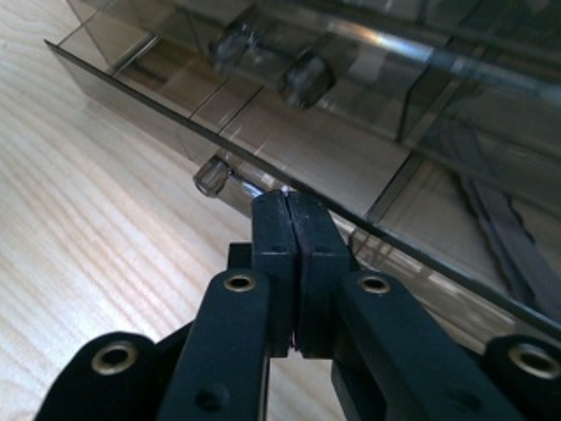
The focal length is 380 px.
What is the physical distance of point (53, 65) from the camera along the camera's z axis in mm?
200

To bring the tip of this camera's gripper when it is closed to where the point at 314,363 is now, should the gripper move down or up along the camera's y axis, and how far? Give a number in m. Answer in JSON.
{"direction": "down", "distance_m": 0.038}

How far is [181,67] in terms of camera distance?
0.585 ft

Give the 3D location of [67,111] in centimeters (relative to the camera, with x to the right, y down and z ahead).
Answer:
(-10.6, -4.9, 18.1)

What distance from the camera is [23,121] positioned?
0.600 ft

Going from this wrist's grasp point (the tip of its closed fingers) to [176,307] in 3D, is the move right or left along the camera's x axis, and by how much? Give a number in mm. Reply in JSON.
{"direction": "left", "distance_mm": 36}

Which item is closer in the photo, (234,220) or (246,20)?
(246,20)

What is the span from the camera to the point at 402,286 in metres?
0.072

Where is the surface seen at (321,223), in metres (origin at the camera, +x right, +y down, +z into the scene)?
(0.009, 0.003, 0.087)

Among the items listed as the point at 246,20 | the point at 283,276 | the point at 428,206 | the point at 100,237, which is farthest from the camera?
the point at 100,237

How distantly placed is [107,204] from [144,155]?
26 millimetres

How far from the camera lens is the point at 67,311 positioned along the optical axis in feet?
0.430

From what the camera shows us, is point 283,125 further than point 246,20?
Yes

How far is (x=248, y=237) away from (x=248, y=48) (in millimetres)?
63

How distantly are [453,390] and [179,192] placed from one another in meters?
0.119

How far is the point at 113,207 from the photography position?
0.149 metres

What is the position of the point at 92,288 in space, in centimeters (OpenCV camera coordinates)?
(-6.9, 2.8, 13.4)

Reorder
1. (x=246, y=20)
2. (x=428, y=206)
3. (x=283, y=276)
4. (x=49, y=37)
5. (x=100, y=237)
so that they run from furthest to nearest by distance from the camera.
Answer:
(x=49, y=37)
(x=100, y=237)
(x=428, y=206)
(x=246, y=20)
(x=283, y=276)

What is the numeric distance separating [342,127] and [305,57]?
0.059 meters

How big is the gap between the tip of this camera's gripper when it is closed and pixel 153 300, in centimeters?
5.3

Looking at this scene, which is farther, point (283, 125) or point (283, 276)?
point (283, 125)

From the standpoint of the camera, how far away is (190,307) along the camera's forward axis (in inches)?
4.93

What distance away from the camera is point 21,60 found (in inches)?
8.21

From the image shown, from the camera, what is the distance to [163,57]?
18.4 centimetres

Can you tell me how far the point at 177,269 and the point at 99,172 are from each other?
0.204ft

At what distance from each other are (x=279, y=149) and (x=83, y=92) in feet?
0.369

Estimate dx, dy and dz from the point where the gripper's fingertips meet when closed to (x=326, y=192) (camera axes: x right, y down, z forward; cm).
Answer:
(1.6, -1.3, 2.4)
